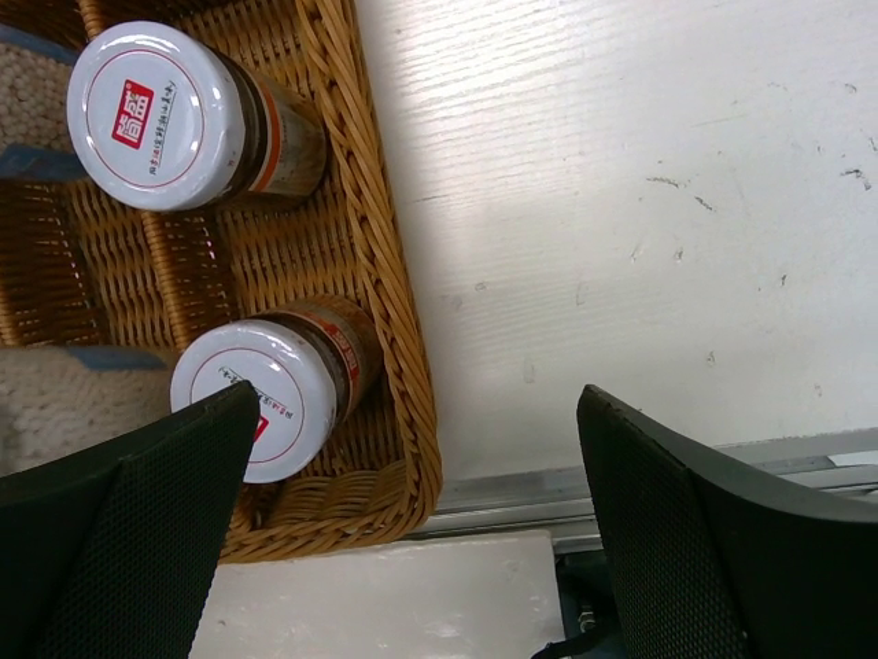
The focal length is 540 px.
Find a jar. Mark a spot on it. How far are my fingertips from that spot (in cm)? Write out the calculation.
Where the fingertips would meet: at (416, 397), depth ≈ 14.9 cm
Jar: at (179, 129), depth ≈ 17.9 cm
Forward = object depth - fingertip depth = 17.9 - 14.9 = 3.0 cm
Right of the fingertips ≈ -8.1 cm
Down from the fingertips ≈ -8.7 cm
Straight-line distance = √(forward² + right² + down²) = √(3.0² + (-8.1)² + (-8.7)²) = 12.3 cm
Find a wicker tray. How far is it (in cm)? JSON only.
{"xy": [96, 271], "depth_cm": 29.8}
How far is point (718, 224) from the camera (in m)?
0.26
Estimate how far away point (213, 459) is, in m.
0.12
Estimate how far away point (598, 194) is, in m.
0.26
